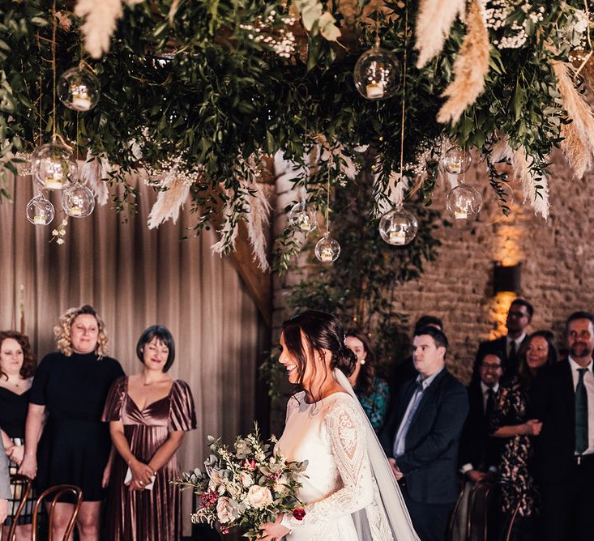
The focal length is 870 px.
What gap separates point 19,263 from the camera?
21.1 feet

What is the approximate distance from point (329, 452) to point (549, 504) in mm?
2483

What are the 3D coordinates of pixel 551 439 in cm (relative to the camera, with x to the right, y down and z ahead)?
(150, 100, 514)

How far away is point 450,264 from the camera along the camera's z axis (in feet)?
25.1

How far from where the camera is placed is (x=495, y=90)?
287 cm

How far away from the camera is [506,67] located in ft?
9.24

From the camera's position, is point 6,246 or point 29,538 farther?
point 6,246

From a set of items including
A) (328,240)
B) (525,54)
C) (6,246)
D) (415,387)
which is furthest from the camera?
(6,246)

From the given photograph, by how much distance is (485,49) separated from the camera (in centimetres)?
222

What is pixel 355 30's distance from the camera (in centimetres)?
314

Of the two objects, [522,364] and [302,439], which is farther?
[522,364]

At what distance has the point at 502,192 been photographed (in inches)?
138

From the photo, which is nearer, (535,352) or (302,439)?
(302,439)

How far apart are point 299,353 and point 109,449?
2493 millimetres

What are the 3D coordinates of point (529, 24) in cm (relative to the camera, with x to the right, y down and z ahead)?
(66, -70, 246)

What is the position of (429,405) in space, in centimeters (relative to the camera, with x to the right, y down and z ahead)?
(72, 74, 474)

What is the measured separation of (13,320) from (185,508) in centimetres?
196

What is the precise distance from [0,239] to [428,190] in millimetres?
3846

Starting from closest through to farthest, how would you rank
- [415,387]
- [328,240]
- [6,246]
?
[328,240], [415,387], [6,246]

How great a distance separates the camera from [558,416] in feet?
16.9

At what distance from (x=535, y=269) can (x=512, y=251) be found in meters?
0.33

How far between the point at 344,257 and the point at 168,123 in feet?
11.8

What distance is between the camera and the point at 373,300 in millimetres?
6721
